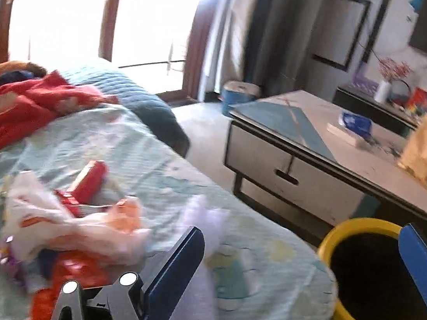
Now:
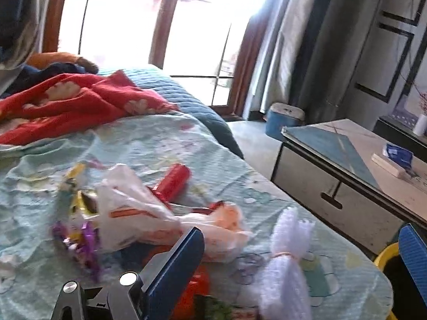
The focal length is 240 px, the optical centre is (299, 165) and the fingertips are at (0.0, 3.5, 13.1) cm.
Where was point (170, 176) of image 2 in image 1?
[86, 175]
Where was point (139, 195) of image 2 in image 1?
[41, 202]
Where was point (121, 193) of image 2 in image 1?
[23, 202]
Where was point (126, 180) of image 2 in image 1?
[30, 188]
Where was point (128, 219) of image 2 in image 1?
[33, 228]
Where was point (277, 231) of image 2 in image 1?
[183, 224]
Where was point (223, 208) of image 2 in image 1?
[122, 205]
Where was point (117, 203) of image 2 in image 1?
[21, 213]
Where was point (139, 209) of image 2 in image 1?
[39, 216]
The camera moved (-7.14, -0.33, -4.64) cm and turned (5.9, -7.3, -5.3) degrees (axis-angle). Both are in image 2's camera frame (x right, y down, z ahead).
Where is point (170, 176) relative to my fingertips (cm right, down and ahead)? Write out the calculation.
In image 1: (86, 175)
Lens distortion: too large to triangulate
Estimated depth ≈ 29.6 cm
Right of the camera ≈ -17.6 cm
Down from the camera ≈ 1.6 cm
Offset = (right, down, depth) - fingertips = (-17.6, 1.6, 29.6) - (0.0, 3.5, 13.1) = (-17.6, -1.9, 16.5) cm
Between the fingers? no
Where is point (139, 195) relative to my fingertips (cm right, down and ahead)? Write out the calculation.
In image 1: (41, 202)
Lens distortion: too large to triangulate
Estimated depth ≈ 19.3 cm
Right of the camera ≈ -15.5 cm
Down from the camera ≈ 2.9 cm
Offset = (right, down, depth) - fingertips = (-15.5, 2.9, 19.3) - (0.0, 3.5, 13.1) = (-15.5, -0.6, 6.2) cm
Between the fingers? no
